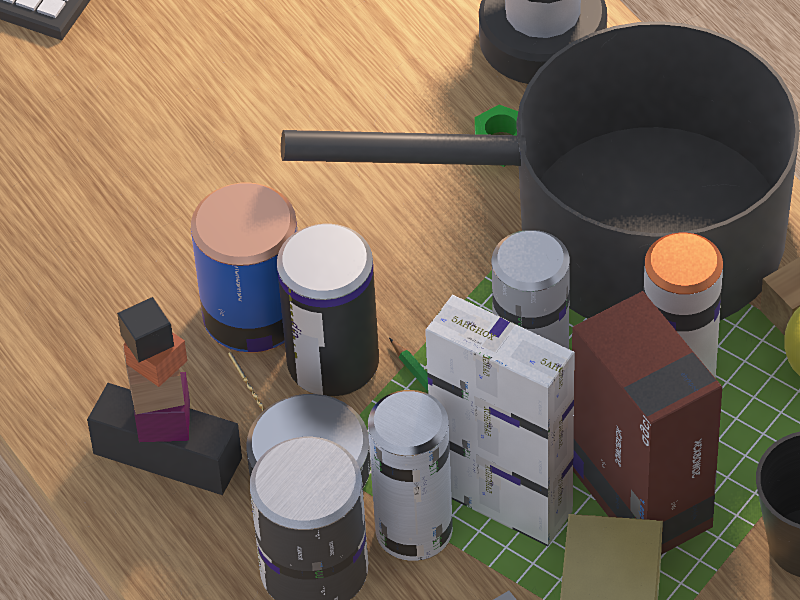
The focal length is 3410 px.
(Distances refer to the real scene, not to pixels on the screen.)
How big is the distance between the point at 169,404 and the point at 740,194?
1.562 ft

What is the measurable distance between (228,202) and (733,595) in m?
0.445

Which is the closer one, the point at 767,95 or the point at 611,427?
the point at 611,427

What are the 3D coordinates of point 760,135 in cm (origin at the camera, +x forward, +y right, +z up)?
(250.0, 26.4, 12.1)

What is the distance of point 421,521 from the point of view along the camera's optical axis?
2.291m

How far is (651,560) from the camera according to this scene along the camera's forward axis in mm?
2259

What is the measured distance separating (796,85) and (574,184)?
1.166 meters

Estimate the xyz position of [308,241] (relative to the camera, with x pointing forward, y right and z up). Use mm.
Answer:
(2351, -63, 40)

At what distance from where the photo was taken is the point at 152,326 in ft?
7.416

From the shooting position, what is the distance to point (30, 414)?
242.0 centimetres

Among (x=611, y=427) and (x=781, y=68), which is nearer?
(x=611, y=427)

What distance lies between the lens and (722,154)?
2539mm

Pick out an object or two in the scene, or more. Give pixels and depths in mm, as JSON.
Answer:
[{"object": "cube", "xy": [145, 329], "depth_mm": 2259}, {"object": "can", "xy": [309, 521], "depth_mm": 2224}]

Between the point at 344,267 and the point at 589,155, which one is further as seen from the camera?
the point at 589,155

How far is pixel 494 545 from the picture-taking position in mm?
2339

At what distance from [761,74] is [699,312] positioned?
8.83 inches

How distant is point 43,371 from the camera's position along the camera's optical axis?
2.443 metres

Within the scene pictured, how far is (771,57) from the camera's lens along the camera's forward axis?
367.1 centimetres
